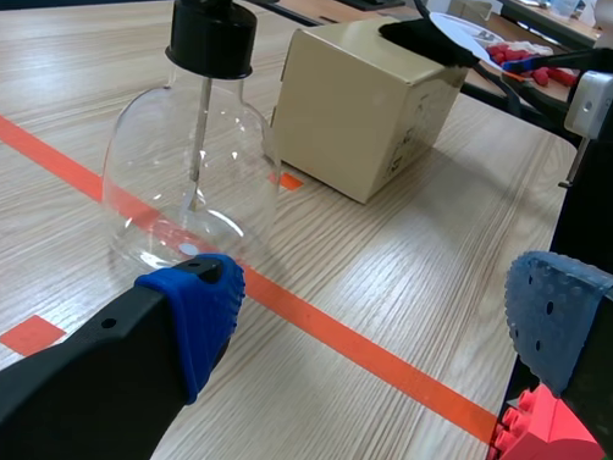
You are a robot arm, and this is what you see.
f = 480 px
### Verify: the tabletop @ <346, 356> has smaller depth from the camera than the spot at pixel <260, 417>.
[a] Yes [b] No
[b] No

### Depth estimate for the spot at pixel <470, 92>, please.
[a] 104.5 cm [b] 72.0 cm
[b] 72.0 cm

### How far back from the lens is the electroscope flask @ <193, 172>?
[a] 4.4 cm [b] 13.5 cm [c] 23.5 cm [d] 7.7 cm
[c] 23.5 cm

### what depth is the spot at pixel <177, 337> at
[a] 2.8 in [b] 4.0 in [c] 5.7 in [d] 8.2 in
[b] 4.0 in

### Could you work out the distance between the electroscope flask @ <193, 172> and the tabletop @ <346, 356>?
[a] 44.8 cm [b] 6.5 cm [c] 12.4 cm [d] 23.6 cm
[c] 12.4 cm

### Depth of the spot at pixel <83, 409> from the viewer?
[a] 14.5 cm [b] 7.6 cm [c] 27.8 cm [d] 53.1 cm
[b] 7.6 cm

